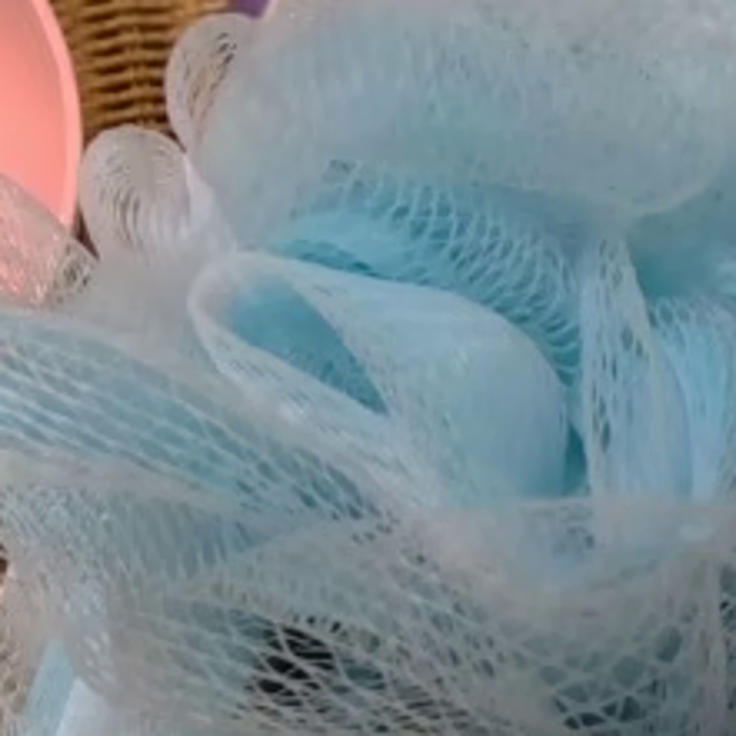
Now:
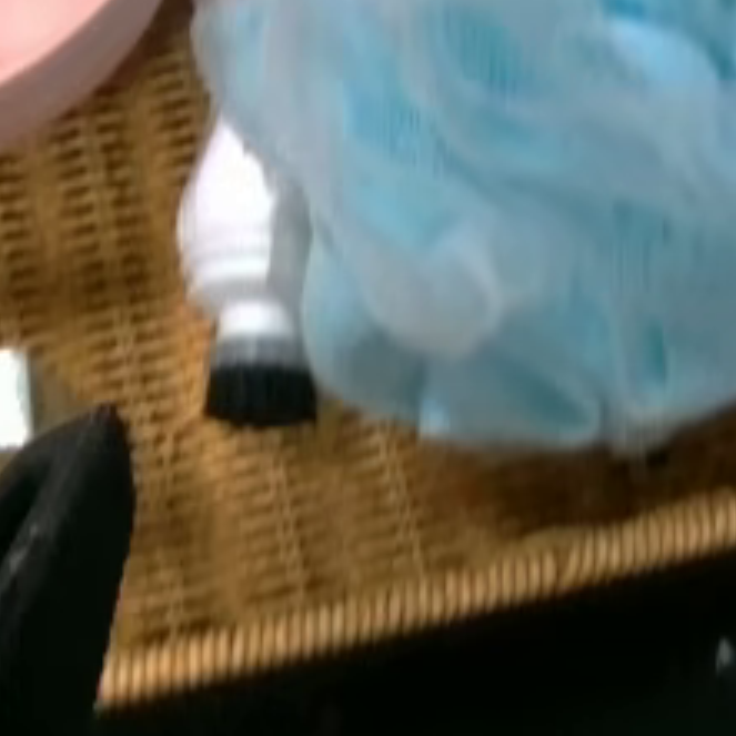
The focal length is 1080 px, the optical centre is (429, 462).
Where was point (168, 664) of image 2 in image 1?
out of view
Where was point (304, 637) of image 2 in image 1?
out of view
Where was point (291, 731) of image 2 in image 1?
out of view
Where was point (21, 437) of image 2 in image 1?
out of view
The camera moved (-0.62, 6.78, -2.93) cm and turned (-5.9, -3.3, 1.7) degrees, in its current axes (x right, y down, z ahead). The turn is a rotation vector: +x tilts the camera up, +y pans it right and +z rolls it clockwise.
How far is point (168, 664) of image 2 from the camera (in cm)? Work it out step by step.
Match in image 1: out of view, so can't triangulate
Depth by eye ~ 20.3 cm
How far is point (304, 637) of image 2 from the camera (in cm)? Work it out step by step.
Match in image 1: out of view, so can't triangulate
Depth by eye ~ 20.5 cm
